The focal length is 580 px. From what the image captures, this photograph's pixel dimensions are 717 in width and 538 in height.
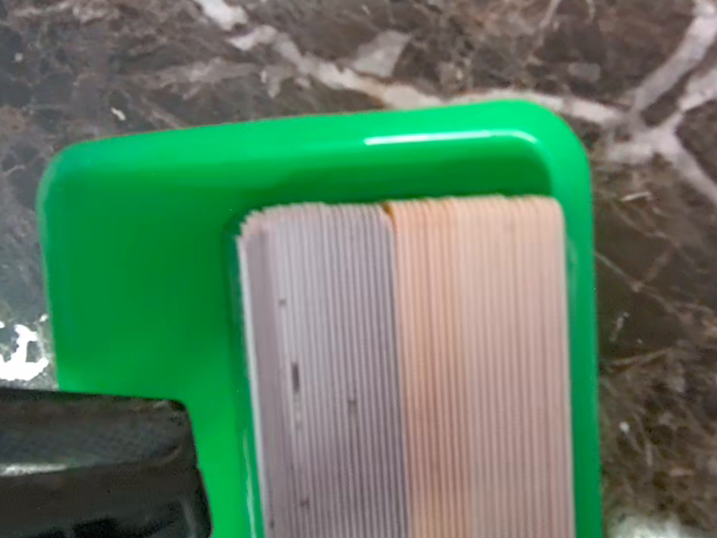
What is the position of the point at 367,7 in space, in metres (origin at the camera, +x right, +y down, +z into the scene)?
(0.003, -0.053, 0.126)

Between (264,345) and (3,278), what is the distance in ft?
0.403

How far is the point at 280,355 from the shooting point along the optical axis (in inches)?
3.63

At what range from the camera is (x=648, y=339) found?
0.349 ft

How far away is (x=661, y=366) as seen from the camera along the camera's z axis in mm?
106

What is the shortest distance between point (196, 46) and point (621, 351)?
0.117 meters

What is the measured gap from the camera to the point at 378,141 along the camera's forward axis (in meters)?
0.085

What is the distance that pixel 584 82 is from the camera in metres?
0.107

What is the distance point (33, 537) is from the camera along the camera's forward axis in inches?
3.44

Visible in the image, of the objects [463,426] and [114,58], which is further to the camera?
[114,58]

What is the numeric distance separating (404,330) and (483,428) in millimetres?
17

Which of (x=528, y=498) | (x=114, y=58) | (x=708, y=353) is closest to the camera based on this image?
(x=528, y=498)

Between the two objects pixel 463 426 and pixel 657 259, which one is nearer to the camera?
pixel 463 426

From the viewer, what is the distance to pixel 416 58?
0.402ft

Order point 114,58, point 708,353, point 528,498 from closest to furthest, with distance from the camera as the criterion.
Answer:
point 528,498 < point 708,353 < point 114,58

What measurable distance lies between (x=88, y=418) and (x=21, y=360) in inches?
3.78

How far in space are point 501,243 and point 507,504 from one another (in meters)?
0.034

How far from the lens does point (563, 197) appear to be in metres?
0.073

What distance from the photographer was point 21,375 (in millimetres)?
186

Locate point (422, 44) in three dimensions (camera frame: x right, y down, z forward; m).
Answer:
(0.014, -0.044, 0.122)

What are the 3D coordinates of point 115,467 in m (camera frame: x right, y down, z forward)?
(-0.033, 0.026, 0.094)

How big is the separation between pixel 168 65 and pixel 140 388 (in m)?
0.072

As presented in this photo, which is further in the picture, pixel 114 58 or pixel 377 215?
pixel 114 58
